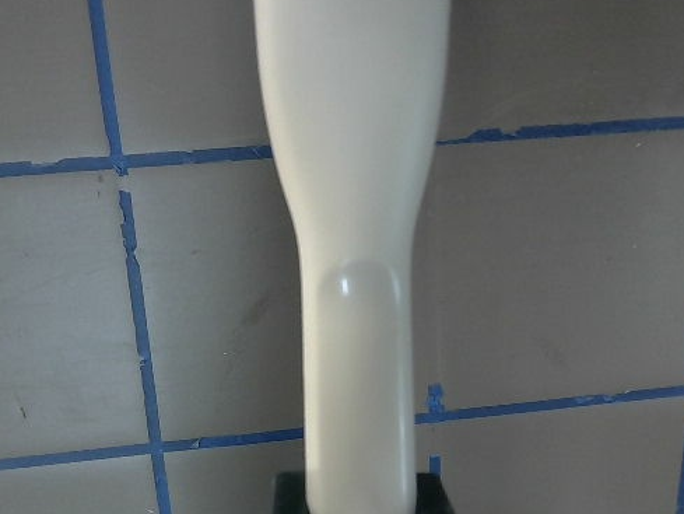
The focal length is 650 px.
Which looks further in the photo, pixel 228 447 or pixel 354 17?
pixel 228 447

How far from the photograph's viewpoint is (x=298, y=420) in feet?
1.808

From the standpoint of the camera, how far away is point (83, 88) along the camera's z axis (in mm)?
468

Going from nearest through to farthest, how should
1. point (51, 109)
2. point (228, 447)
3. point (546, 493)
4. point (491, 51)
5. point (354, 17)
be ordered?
point (354, 17) < point (51, 109) < point (491, 51) < point (228, 447) < point (546, 493)

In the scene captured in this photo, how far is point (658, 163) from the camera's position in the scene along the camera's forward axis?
0.552 m

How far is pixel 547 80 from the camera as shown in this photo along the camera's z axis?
0.522 m

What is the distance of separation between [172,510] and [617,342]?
1.366 ft

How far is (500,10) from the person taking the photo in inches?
19.87

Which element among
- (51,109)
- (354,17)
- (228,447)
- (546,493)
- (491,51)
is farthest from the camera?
(546,493)

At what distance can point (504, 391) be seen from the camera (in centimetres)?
57.5

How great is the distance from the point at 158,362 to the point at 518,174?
0.328 m

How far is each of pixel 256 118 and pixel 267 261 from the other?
0.111 meters

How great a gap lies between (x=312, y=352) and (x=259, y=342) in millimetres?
402

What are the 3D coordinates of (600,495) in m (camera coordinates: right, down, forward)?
(0.243, 0.224, 0.615)

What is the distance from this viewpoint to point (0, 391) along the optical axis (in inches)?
19.82

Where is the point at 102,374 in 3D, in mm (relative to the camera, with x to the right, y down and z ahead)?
(-194, 95, 514)

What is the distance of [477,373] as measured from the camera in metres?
0.567

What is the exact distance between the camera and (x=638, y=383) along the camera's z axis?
0.594 meters

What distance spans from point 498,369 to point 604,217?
154 mm

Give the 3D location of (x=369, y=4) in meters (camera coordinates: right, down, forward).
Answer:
(0.005, -0.047, 0.125)

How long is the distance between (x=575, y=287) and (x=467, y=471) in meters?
0.189

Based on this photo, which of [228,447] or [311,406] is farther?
[228,447]
